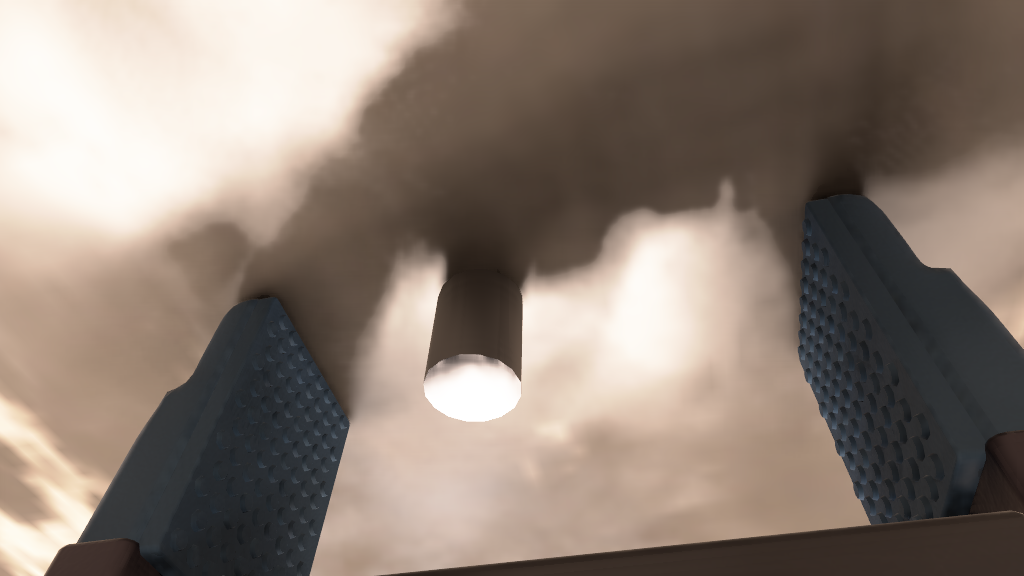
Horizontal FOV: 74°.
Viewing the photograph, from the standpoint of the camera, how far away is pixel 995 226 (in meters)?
0.114

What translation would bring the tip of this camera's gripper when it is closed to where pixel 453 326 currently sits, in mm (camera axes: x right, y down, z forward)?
(-16, -1, -20)

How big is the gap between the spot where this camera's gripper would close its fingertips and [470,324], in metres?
0.024

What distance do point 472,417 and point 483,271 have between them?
2.6 cm

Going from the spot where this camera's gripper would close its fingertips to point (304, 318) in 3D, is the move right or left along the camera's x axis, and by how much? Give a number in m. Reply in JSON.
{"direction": "left", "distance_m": 0.047}

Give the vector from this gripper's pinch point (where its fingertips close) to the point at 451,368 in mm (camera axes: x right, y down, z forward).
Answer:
(-16, 5, -24)

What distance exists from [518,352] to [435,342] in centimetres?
1.4

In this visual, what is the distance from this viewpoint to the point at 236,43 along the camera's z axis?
0.098 meters

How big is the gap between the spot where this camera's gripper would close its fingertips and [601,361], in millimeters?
15

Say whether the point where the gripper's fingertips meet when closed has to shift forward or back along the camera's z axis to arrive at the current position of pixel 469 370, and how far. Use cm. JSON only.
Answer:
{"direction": "back", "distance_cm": 2.4}

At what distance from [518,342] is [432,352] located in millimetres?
15

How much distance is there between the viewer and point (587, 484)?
16.2 cm

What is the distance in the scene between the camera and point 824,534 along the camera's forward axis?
61 mm

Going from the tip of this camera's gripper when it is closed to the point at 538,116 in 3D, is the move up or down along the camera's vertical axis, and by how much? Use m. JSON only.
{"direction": "up", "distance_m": 0.034}

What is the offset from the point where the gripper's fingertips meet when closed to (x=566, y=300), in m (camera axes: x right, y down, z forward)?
(0.004, -0.005, -0.005)

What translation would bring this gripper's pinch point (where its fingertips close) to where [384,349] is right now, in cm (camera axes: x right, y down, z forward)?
(-3.2, 0.5, 0.5)

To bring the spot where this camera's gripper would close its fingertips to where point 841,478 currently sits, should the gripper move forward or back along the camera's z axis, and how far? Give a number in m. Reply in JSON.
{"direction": "forward", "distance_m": 0.027}

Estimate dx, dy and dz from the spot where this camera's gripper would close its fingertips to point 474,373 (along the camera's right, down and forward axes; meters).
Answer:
(-0.012, 0.006, -0.023)

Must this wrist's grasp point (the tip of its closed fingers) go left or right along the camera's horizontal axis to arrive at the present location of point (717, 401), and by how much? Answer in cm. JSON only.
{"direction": "right", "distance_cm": 3.7}

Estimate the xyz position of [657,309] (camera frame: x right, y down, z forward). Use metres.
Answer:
(0.027, 0.004, 0.127)
